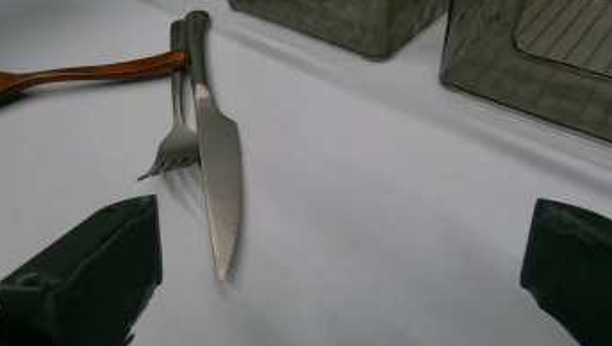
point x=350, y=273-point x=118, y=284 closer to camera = point x=118, y=284
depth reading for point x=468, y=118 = 0.19 meters
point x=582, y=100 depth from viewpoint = 0.17 meters
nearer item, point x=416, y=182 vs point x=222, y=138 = point x=416, y=182
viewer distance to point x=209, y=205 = 0.17 meters
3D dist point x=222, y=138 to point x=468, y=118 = 0.12 meters
